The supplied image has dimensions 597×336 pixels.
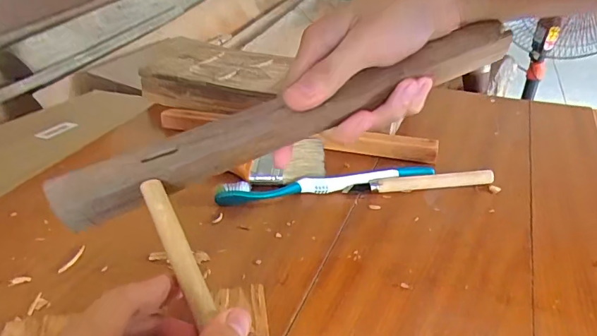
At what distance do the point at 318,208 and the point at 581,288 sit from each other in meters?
0.190

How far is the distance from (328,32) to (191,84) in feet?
0.869

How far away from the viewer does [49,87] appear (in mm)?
915

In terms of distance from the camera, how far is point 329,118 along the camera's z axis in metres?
0.275

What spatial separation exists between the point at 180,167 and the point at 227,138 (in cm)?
3.2

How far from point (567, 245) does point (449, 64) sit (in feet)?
0.519

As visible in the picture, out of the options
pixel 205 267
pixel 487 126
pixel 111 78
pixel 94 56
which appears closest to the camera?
pixel 205 267

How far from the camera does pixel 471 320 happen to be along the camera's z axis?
26.4 centimetres

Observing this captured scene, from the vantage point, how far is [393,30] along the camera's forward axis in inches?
10.44

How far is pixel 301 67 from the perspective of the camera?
0.976ft

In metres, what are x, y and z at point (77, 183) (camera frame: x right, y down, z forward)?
(-0.120, 0.008, 0.235)

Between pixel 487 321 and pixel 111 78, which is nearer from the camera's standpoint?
pixel 487 321

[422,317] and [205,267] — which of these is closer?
[422,317]

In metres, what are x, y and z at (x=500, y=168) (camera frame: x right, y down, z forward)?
(0.186, 0.000, 0.399)

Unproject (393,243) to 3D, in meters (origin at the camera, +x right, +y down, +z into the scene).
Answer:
(0.070, 0.055, 0.318)

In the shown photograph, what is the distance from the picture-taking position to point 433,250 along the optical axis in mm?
312

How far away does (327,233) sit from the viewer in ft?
1.090

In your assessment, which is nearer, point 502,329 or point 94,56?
point 502,329

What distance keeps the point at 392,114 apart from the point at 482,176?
0.135m

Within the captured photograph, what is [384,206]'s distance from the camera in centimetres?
35.7

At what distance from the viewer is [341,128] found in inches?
11.14

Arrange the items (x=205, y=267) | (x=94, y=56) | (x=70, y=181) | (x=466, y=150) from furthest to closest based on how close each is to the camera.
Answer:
(x=94, y=56) > (x=466, y=150) > (x=205, y=267) > (x=70, y=181)

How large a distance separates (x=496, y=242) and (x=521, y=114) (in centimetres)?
22.0
